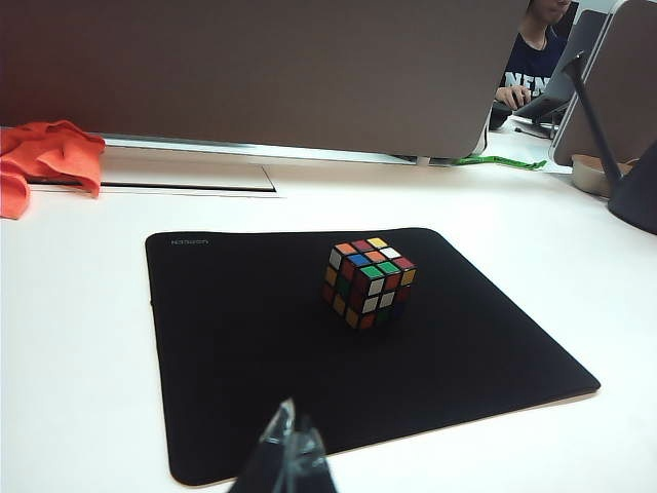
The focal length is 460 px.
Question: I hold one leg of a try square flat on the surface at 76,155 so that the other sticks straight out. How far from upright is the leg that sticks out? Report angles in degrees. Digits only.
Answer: 15

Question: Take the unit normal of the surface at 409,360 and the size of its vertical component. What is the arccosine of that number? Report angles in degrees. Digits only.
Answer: 1

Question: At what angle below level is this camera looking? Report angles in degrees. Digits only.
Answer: 29

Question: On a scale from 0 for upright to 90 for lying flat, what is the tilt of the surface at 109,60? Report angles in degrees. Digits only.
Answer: 1

